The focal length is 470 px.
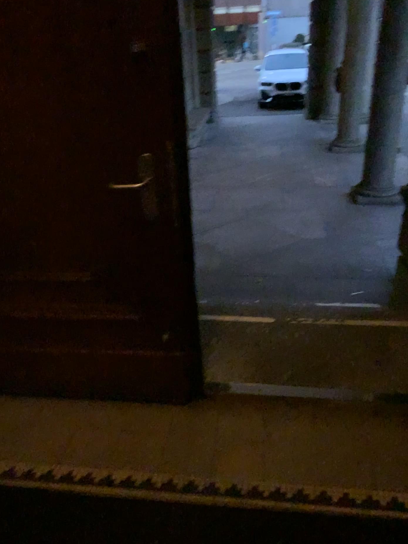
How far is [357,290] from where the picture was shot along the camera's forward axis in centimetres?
440

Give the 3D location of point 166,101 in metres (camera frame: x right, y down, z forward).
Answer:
(-0.12, -0.56, 1.52)

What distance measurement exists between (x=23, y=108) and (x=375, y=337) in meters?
1.96

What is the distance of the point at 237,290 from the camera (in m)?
4.52

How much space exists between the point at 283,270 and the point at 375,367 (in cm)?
262

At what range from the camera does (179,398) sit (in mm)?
2094

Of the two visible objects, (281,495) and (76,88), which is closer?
(76,88)

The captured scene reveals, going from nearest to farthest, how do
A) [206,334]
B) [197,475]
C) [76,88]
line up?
[76,88] < [197,475] < [206,334]

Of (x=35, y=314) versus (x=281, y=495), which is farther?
(x=35, y=314)

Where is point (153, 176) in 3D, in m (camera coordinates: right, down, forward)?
(-0.18, -0.34, 1.63)

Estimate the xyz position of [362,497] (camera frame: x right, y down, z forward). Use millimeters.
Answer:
(558, 794, 1652)

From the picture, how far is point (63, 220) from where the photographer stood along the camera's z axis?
69.8 inches

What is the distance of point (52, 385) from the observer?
2.14 meters

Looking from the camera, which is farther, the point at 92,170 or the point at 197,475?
the point at 197,475

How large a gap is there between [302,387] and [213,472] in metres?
0.59

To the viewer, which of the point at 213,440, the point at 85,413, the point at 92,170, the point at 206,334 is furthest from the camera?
the point at 206,334

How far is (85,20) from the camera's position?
4.68ft

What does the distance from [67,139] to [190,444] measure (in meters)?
1.28

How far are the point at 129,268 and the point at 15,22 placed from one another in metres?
0.91

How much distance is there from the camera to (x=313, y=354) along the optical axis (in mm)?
2324

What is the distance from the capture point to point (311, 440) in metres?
1.89

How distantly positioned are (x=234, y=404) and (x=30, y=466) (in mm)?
875

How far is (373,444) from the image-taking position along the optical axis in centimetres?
186
